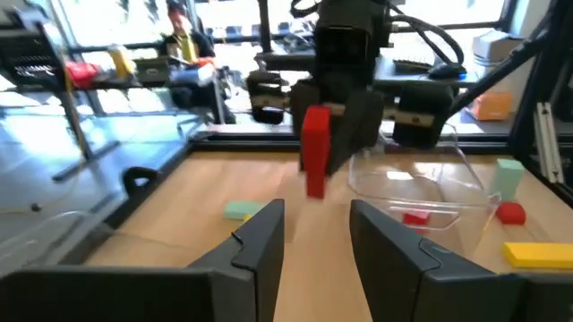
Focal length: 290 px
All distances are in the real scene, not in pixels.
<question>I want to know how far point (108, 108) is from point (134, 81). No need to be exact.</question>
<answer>1.8m</answer>
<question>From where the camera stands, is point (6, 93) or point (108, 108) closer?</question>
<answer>point (6, 93)</answer>
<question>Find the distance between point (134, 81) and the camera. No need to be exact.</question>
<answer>2.0m</answer>
